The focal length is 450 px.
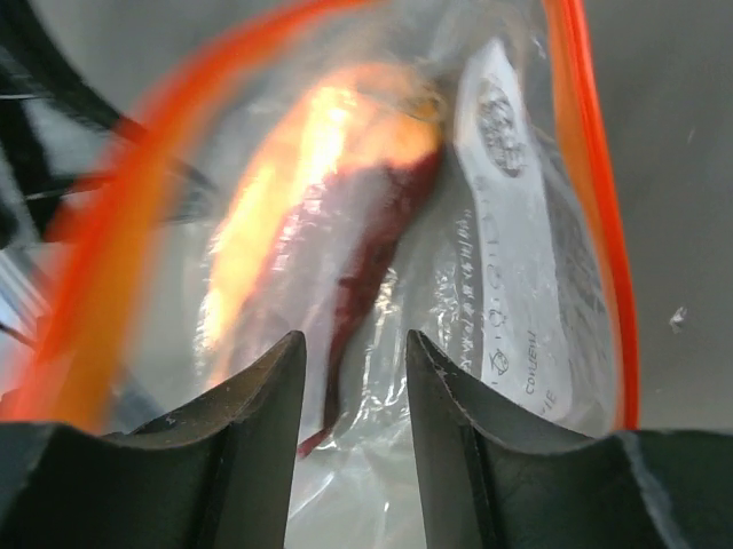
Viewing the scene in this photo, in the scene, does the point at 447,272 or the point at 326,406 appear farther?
the point at 326,406

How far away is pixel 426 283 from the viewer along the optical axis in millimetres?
208

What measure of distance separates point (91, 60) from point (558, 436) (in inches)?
15.15

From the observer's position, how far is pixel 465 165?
0.578 feet

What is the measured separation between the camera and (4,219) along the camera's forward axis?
182 mm

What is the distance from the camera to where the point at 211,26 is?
0.243 m

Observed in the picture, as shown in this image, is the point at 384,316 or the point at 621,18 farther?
the point at 384,316

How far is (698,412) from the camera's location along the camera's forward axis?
157mm

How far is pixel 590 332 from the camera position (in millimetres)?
170

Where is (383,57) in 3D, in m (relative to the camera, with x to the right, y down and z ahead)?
(0.007, -0.095, 0.192)

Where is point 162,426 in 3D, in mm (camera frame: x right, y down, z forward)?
(-33, 24, 73)

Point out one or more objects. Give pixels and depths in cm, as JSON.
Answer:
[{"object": "red-orange zip strip", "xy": [592, 206], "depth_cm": 16.2}, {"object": "white label", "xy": [504, 126], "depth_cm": 16.7}, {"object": "fake food", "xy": [378, 240], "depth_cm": 20.2}]

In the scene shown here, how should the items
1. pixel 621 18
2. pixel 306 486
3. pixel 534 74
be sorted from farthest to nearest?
pixel 306 486 > pixel 534 74 > pixel 621 18

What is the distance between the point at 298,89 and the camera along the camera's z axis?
22.2 centimetres

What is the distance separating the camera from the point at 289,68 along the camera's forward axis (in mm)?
223

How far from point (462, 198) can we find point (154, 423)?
0.486ft

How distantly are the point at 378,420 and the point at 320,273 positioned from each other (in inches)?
3.24
